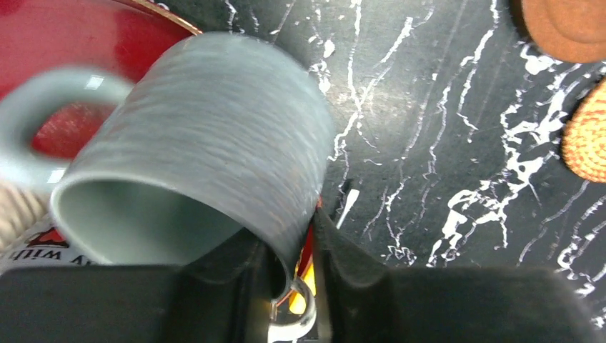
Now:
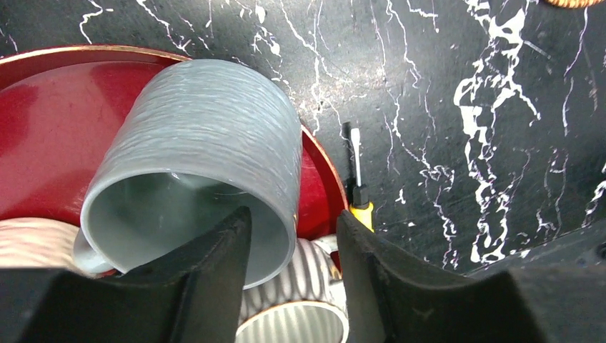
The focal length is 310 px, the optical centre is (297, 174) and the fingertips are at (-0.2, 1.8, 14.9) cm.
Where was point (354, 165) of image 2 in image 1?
[338, 217]
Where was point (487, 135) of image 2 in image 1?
[459, 241]
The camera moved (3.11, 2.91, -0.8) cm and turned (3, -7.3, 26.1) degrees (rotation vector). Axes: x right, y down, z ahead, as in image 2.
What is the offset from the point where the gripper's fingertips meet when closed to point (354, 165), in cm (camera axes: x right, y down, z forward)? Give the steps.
Same point in image 1: (338, 217)
Lens distortion: small
Without the rotation = (338, 217) rotated by (-3, 7.3, -26.1) degrees = (397, 202)
Shift in x = 397 - 354 = 43 px
Pixels from centre = 397 - 297 = 100 px
Depth = (focal length · move right - pixels from centre · move ahead) / shift = (310 · 3.11 - 100 · (-0.8)) / 43 = (964.1 - (-80)) / 43 = 1044.1 / 43 = 24.3 cm
Right of the camera = (x - centre x) · depth / focal length = (354 - 297) · 24.3 / 310 = 4.5 cm
Down from the camera = (y - centre y) · depth / focal length = (165 - 174) · 24.3 / 310 = -0.7 cm
Offset = (right, down, depth) - fingertips = (4.5, -0.7, 24.3) - (-0.2, 1.8, 14.9) = (4.7, -2.5, 9.4) cm
Between the fingers? no
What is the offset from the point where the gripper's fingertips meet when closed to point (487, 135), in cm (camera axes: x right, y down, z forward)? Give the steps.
Same point in image 1: (459, 241)
Lens distortion: small
Without the rotation = (459, 241) rotated by (-3, 7.3, -26.1) degrees = (532, 169)
Shift in x = 532 - 487 = 45 px
Pixels from centre = 532 - 297 = 235 px
Depth = (focal length · move right - pixels from centre · move ahead) / shift = (310 · 3.11 - 235 · (-0.8)) / 45 = (964.1 - (-188)) / 45 = 1152.1 / 45 = 25.6 cm
Right of the camera ≈ 15.9 cm
Down from the camera ≈ -3.3 cm
Offset = (right, down, depth) - fingertips = (15.9, -3.3, 25.6) - (-0.2, 1.8, 14.9) = (16.1, -5.1, 10.7) cm
Between the fingers? no
